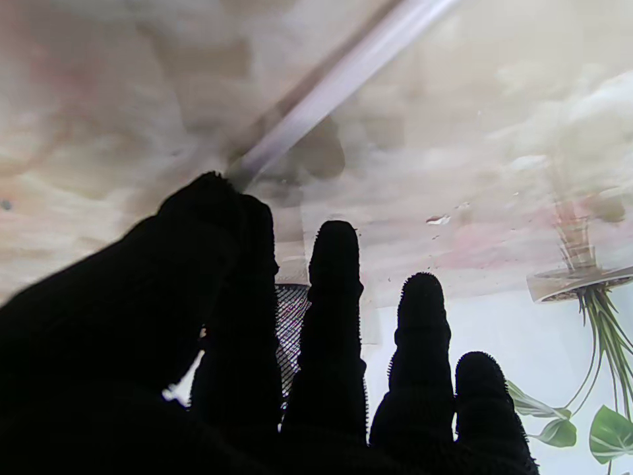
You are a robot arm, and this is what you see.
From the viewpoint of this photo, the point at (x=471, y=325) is 63.6cm away.
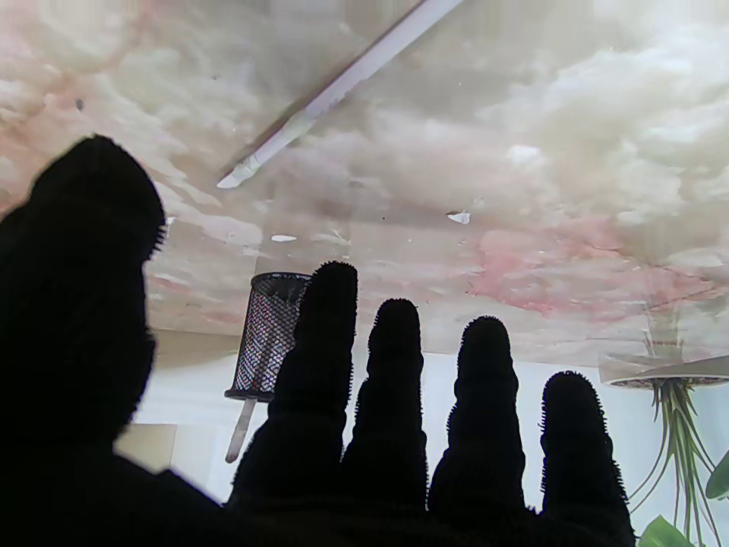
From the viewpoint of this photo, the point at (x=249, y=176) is 20.9cm away.
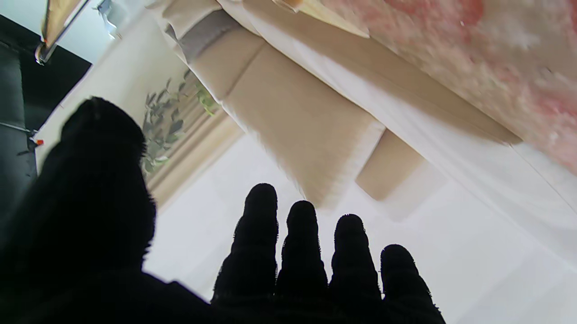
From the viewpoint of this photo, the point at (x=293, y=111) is 57.4cm away.
